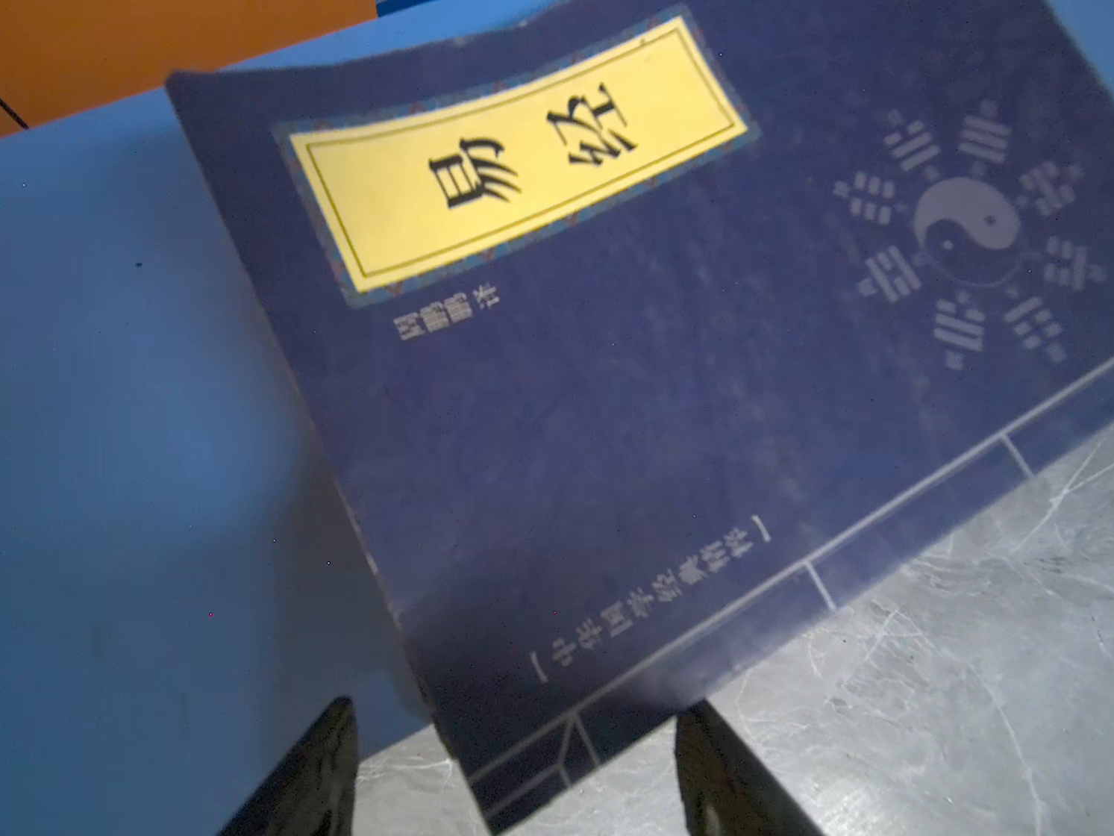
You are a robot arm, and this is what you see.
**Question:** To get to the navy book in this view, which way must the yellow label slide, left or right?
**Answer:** right

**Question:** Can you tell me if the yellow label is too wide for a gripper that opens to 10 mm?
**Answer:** yes

